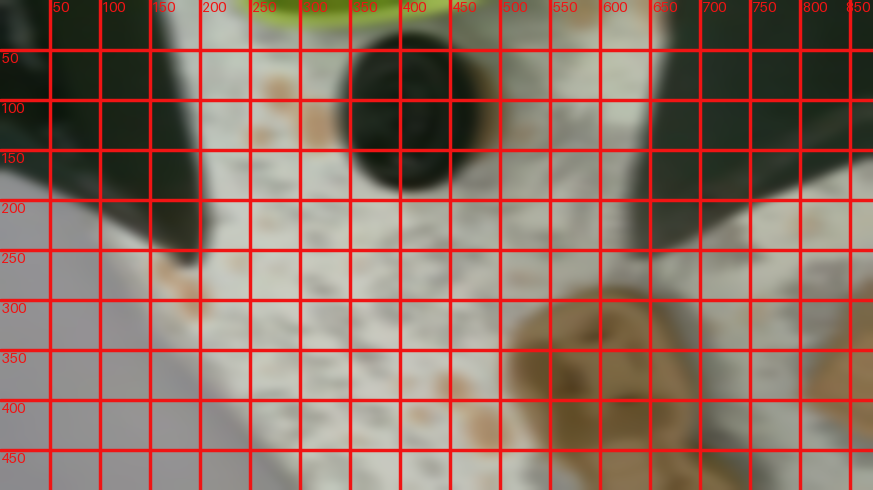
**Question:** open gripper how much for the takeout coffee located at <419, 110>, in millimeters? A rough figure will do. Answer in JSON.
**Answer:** {"result_mm": 83}

